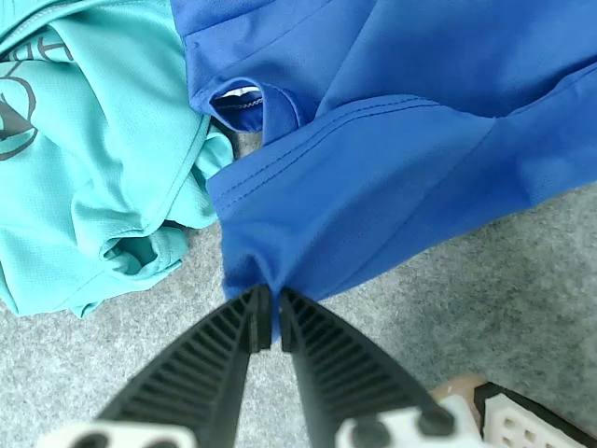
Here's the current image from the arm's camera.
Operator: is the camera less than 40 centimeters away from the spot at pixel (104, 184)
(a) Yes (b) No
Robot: a
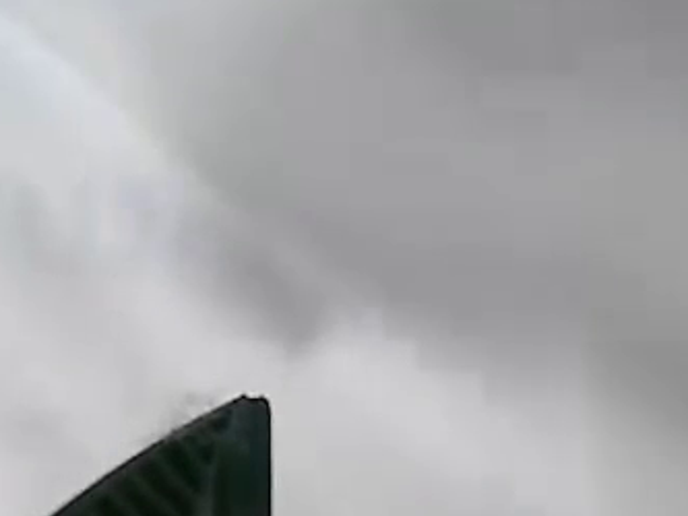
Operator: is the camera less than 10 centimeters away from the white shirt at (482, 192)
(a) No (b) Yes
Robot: a
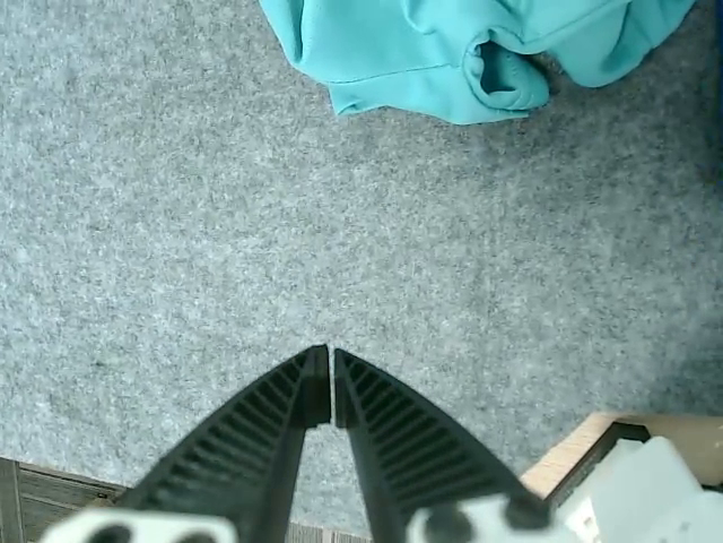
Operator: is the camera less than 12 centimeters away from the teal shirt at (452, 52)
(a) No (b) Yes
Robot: a
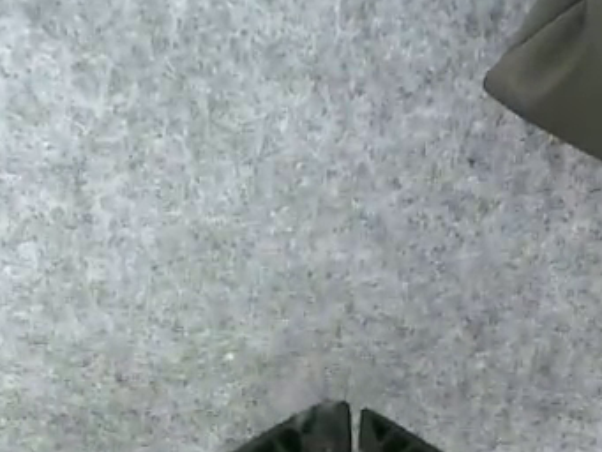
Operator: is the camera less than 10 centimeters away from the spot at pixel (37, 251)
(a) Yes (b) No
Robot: b
